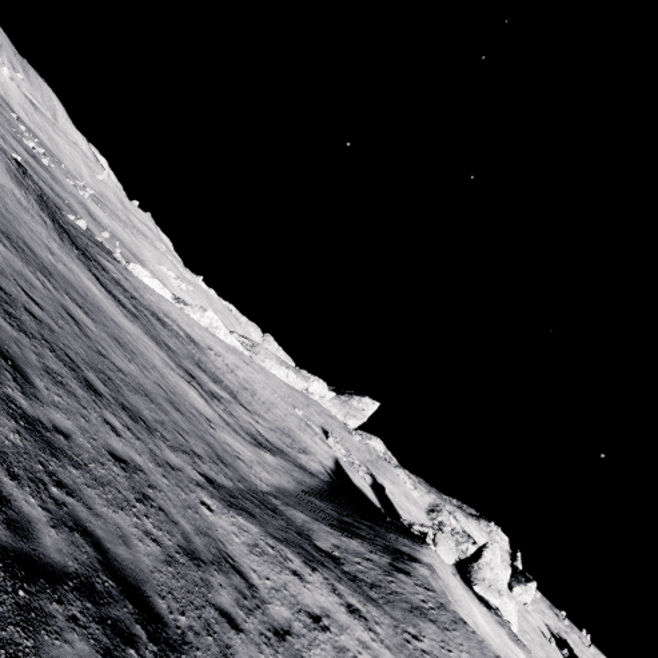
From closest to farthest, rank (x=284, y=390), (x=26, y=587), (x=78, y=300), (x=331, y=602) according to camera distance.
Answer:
1. (x=26, y=587)
2. (x=331, y=602)
3. (x=78, y=300)
4. (x=284, y=390)

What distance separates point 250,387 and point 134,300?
38.2ft

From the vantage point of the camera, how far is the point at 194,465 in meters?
11.3

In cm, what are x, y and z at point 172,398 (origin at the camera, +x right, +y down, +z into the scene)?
(-554, 245, 1486)

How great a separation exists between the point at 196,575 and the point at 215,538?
6.64 ft

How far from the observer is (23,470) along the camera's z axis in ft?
15.7

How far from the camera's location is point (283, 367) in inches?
1804

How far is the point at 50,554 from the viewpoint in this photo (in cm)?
414

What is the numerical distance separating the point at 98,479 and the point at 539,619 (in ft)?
167

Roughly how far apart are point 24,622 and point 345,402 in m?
53.8

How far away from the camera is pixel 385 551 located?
17.7m

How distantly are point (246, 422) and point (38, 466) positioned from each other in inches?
762

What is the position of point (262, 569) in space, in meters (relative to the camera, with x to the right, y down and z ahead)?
(-1.51, 5.33, 9.55)

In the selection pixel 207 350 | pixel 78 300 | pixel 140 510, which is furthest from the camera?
pixel 207 350

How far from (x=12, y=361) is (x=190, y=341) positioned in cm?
2296

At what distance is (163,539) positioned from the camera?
6825 millimetres

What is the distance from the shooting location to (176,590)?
6021 mm

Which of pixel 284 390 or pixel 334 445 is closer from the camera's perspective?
pixel 334 445

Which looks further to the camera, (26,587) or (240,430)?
(240,430)

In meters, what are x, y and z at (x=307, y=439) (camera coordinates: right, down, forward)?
(-1.79, 8.73, 33.82)

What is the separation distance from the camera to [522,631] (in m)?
37.0

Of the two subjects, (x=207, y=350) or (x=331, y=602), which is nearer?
(x=331, y=602)

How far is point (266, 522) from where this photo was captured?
1201cm
